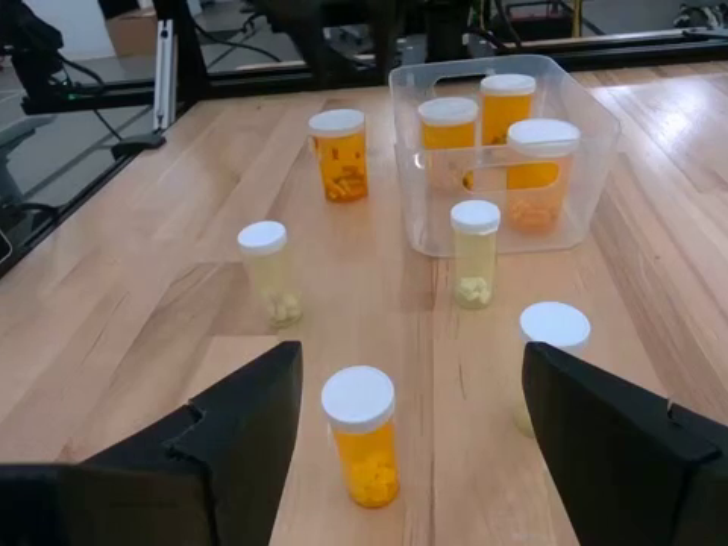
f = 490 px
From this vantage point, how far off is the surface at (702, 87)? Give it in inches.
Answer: Approximately 21.8 inches.
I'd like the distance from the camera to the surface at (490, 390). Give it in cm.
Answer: Around 23.6 centimeters.
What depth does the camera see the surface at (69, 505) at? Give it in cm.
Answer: 3.5 centimeters from the camera.
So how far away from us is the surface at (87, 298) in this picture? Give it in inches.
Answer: The depth is 12.7 inches.
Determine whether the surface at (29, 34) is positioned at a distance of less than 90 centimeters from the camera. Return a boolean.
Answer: true
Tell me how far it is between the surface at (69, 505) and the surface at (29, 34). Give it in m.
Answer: About 0.809 meters apart.
